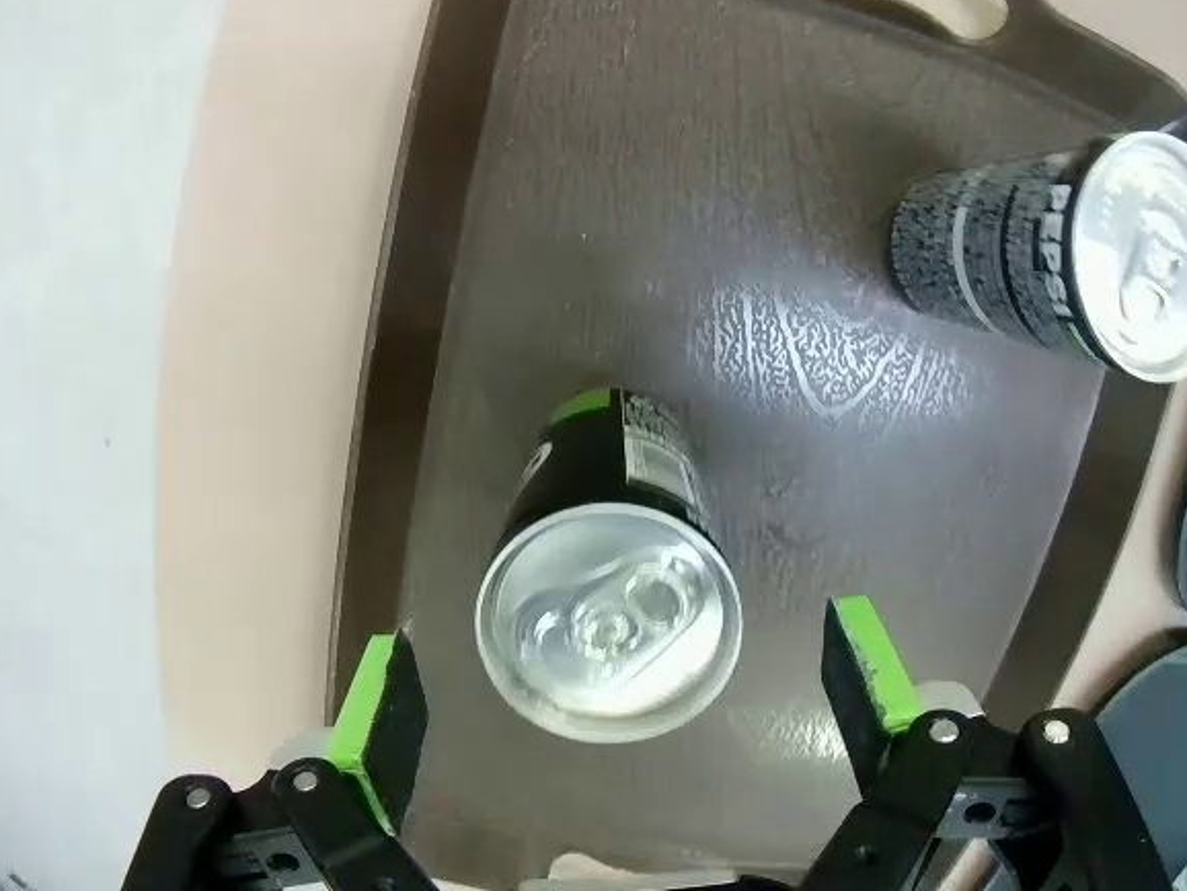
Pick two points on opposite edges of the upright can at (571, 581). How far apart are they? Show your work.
True size ≈ 4.8 cm
Opposite edges: (474, 617), (708, 533)
Size in pixels = √((708 − 474)² + (617 − 533)²) = 249 px
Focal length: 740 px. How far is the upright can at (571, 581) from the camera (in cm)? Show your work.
Distance = focal length × true size ÷ size in pixels = 740 × 4.8 ÷ 249 = 14.3 cm
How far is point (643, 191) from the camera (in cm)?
23.0
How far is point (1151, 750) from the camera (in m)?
0.294
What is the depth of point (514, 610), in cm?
13.9
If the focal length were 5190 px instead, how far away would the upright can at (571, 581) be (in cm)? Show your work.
Distance = focal length × true size ÷ size in pixels = 5190 × 4.8 ÷ 249 = 100.0 cm
